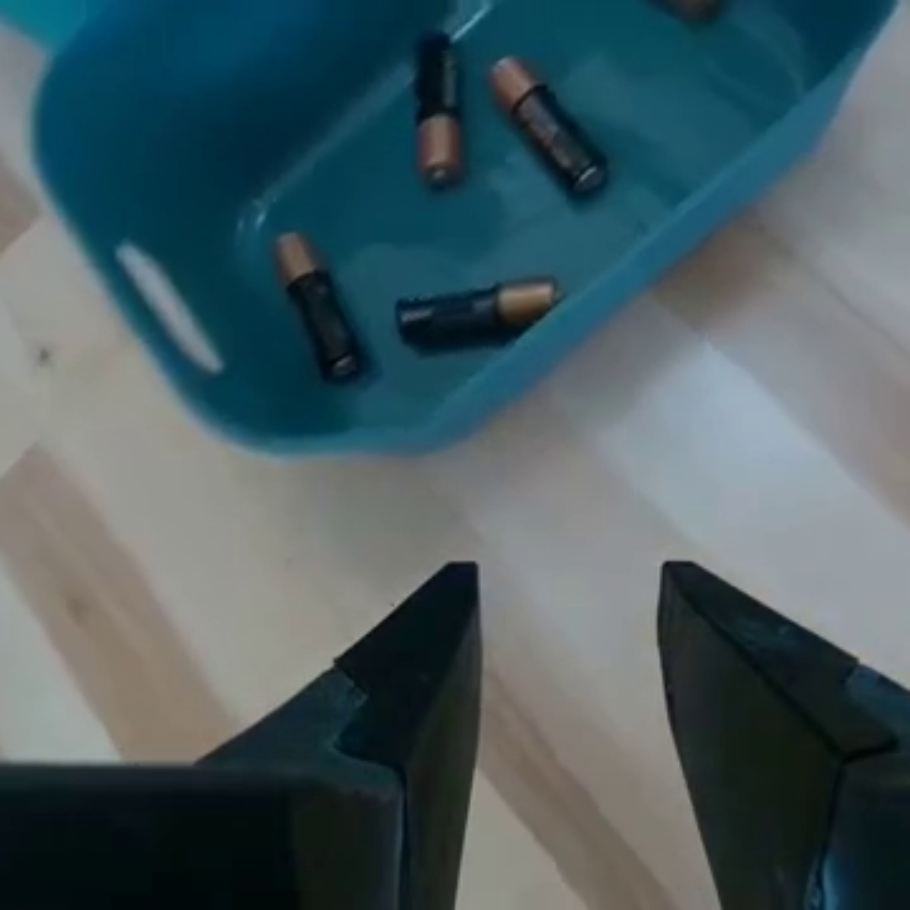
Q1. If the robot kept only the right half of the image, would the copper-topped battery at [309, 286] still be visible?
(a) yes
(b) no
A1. (b) no

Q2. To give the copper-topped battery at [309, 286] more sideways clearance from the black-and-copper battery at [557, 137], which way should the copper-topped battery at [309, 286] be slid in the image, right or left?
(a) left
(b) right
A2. (a) left

